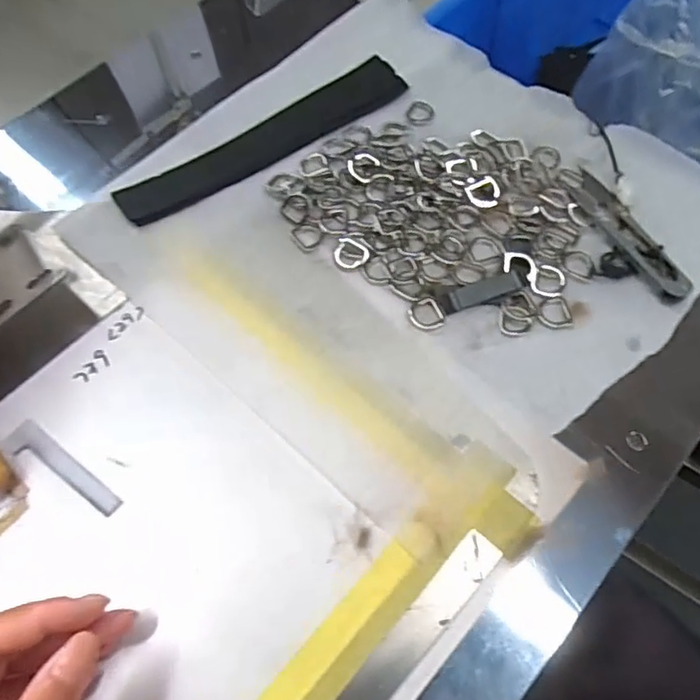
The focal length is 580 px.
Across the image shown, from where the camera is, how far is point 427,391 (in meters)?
0.30

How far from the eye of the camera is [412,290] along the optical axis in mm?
328

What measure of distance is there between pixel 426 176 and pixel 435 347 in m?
0.12

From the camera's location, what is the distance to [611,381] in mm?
301

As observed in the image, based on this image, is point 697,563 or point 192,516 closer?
point 192,516

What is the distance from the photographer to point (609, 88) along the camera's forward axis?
1.708 feet

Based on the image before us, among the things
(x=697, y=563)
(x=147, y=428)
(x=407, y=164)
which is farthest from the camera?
(x=697, y=563)

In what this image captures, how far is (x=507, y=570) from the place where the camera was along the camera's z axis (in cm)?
26.2

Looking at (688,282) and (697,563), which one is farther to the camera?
(697,563)

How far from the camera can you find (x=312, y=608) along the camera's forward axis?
25.8 centimetres

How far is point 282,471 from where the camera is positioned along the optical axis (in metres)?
0.29

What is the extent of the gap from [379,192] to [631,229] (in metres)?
0.15

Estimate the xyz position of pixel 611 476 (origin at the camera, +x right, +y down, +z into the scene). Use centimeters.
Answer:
(12.6, 6.1, 27.9)

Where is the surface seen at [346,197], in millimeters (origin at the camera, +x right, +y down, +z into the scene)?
(-2, -93, 355)

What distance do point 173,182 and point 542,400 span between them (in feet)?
0.84

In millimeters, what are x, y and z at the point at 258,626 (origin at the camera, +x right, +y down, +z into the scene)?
(-41, 123, 256)

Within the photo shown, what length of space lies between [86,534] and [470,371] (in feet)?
0.67

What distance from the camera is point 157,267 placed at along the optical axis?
34.0 cm

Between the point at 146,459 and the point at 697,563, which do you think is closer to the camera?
the point at 146,459

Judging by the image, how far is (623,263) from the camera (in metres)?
0.33

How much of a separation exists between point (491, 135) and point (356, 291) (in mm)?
143

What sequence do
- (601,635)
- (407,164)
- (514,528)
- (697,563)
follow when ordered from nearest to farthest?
(514,528)
(407,164)
(601,635)
(697,563)

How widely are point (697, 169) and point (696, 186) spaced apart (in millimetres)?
13
